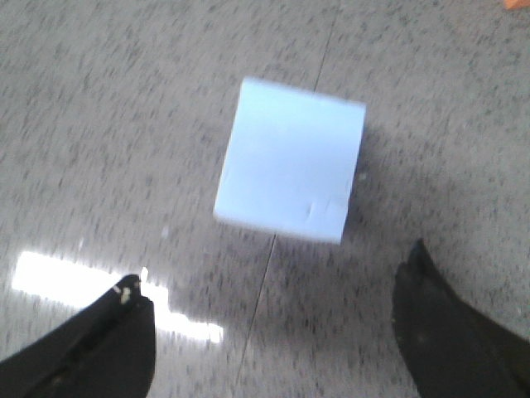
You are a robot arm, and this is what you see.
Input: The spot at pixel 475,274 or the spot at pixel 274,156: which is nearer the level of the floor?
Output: the spot at pixel 475,274
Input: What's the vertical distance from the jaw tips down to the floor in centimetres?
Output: 12.1 centimetres
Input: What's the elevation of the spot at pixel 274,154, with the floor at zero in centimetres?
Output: 5.9 centimetres
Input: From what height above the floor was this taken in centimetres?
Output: 24.0 centimetres
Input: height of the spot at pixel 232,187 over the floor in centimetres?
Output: 5.9 centimetres
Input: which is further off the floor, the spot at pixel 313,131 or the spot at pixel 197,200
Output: the spot at pixel 313,131
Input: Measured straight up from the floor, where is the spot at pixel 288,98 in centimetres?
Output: 5.9 centimetres
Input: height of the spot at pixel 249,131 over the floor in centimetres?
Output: 5.9 centimetres
